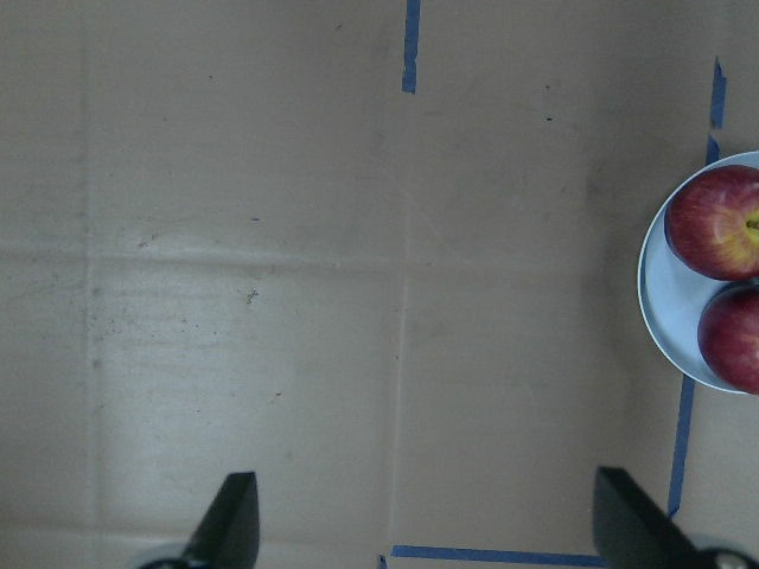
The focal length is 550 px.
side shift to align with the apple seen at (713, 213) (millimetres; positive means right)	+199
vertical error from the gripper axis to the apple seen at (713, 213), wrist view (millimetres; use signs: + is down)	-84
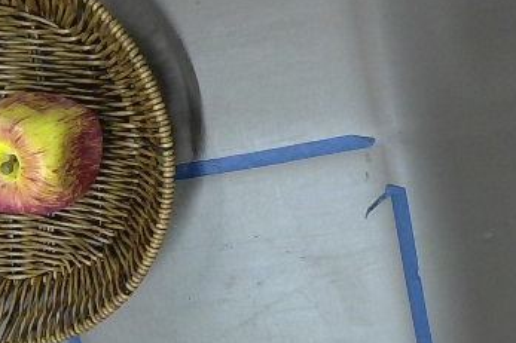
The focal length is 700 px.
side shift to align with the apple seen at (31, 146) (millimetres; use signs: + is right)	-187
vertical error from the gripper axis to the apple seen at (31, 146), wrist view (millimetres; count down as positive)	-1
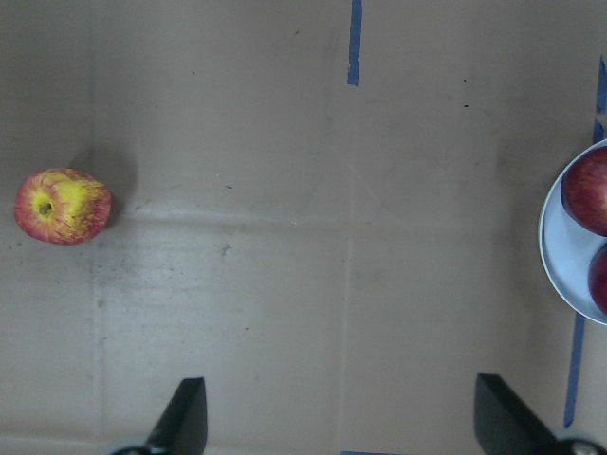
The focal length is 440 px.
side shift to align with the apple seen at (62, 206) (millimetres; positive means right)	-216
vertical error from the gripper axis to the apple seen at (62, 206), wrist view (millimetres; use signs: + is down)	-55
